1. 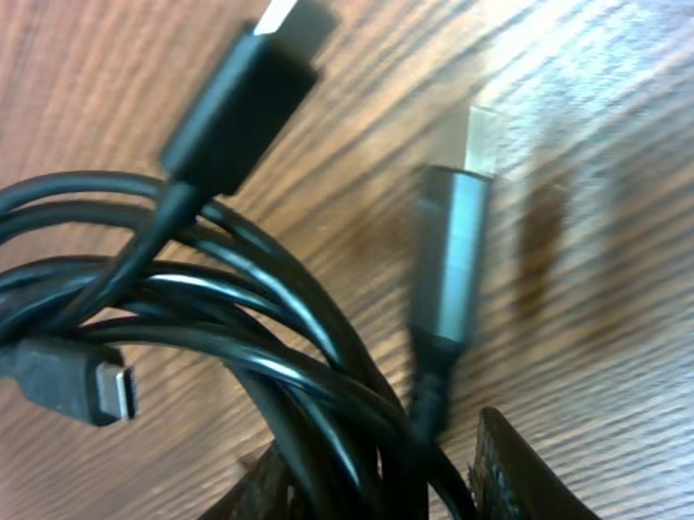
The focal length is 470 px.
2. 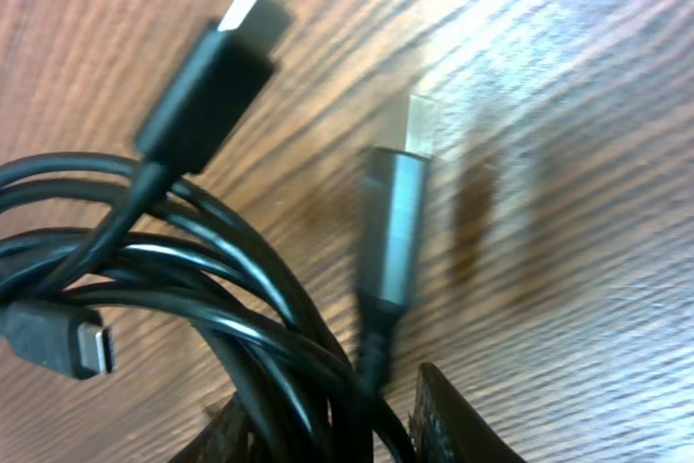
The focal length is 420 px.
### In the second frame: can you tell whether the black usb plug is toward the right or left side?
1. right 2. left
2

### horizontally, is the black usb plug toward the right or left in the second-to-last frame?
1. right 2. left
2

